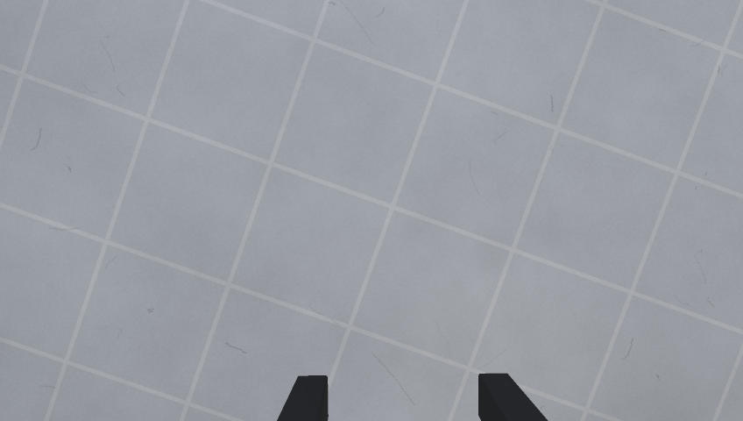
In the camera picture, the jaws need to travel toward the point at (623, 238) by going up.
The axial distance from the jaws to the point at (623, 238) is 28 mm.
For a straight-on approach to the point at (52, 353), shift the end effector 127 mm to the left and 4 mm up.
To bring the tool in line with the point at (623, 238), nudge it right.
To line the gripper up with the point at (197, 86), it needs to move 72 mm to the left.
